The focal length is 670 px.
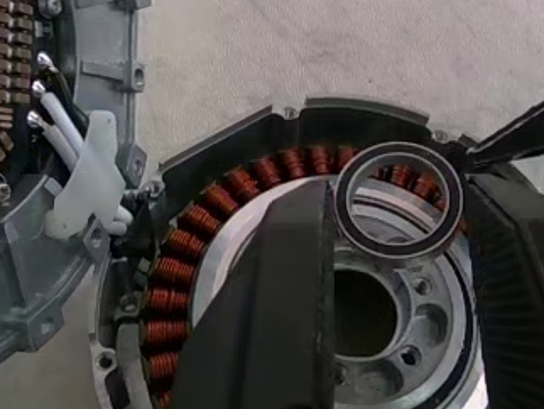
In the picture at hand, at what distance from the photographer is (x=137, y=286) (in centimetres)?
15.5

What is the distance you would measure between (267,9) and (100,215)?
5.23 inches

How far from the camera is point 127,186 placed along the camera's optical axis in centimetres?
15.0

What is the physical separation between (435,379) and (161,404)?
5.6cm

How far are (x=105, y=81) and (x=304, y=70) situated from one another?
10.2 centimetres

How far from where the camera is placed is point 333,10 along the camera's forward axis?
0.798ft

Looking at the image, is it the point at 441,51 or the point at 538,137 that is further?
the point at 441,51

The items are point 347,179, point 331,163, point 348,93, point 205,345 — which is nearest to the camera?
point 205,345

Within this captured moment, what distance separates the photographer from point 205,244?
0.517 ft

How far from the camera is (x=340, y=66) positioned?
0.231 m

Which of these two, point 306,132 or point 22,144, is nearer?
point 22,144

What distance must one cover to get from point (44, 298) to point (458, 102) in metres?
0.152

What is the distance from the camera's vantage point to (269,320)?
6.7 cm

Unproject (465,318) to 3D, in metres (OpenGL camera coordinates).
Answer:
(0.038, -0.022, -0.130)

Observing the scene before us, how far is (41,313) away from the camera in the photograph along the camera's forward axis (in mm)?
126

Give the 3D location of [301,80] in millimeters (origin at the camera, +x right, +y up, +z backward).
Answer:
(10, 43, -228)

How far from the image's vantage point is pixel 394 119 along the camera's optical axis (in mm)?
161

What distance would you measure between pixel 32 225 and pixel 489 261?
0.082 meters

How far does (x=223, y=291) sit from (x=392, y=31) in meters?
0.190

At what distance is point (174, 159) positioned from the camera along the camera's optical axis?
0.163 metres

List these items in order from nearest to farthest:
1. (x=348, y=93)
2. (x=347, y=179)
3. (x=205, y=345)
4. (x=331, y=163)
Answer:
(x=205, y=345), (x=347, y=179), (x=331, y=163), (x=348, y=93)

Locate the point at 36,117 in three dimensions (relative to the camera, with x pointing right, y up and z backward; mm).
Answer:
(-45, 17, -128)

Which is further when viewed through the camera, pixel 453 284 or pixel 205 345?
pixel 453 284
